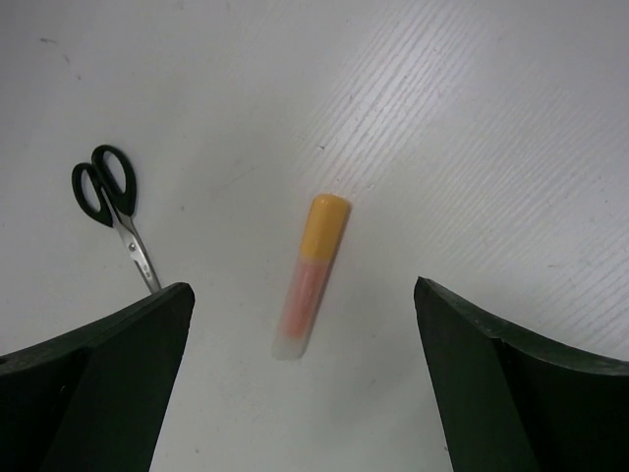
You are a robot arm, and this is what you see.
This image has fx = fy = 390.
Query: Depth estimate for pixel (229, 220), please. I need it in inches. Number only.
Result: 11.5
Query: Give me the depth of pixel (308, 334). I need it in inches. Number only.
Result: 10.9
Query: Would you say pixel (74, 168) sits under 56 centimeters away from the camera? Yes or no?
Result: yes
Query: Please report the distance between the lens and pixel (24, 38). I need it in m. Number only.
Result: 0.351
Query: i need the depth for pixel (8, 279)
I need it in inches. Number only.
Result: 15.3
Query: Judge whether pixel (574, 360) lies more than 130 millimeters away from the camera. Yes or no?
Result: no
